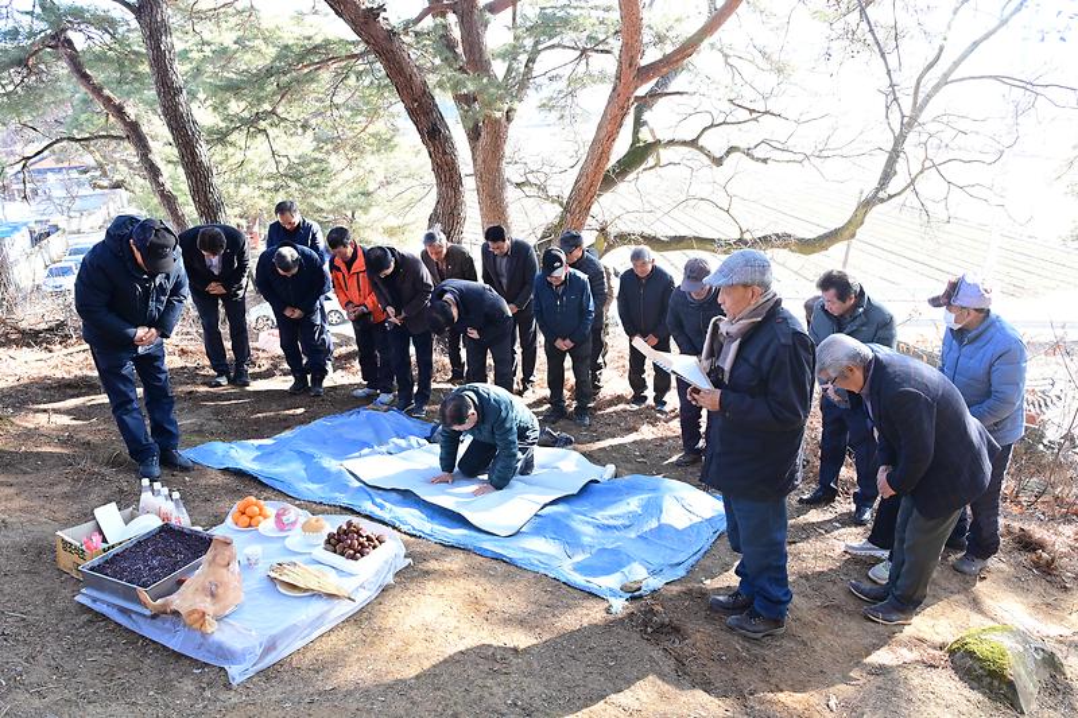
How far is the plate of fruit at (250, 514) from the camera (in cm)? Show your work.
Edges: (228, 514), (272, 514)
True size ≈ 24.3 cm
Size in the image = 272 - 228 = 44 px
Focal length ≈ 730 px
Depth = focal length * true size / size in the image = 730 * 24.3 / 44 = 403.2 cm
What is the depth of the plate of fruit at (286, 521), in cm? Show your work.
Edges: (257, 531), (309, 514)
True size ≈ 29.2 cm
Size in the image = sqrt((309 - 257)^2 + (531 - 514)^2) = 55 px
Depth = focal length * true size / size in the image = 730 * 29.2 / 55 = 387.6 cm
